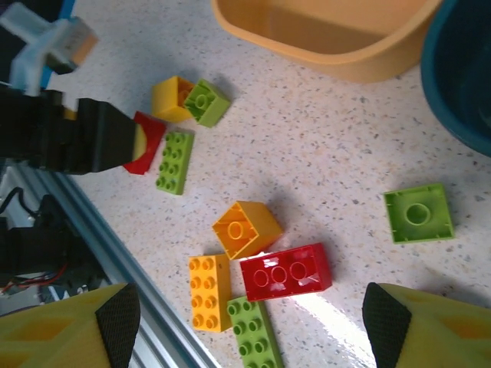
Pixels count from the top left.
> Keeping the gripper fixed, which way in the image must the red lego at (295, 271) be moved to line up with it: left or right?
left
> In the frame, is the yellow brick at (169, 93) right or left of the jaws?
left
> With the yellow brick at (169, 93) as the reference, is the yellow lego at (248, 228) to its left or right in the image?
right
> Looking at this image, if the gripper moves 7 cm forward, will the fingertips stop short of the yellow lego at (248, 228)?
yes
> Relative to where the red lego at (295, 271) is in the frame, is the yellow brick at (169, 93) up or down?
up
